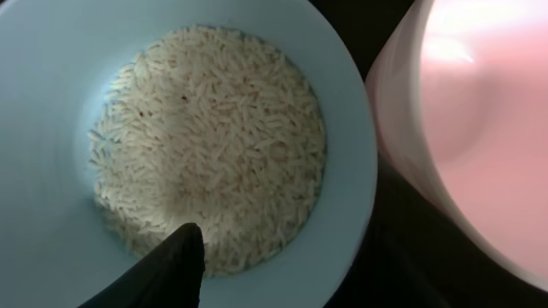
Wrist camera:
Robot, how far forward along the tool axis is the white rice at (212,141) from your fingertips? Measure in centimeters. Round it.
About 4 centimeters, forward only.
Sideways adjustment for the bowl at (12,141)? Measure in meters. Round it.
0.09 meters to the left, roughly.
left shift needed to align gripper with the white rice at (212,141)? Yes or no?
Yes.
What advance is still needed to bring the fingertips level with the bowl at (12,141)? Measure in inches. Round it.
Roughly 1 inch.
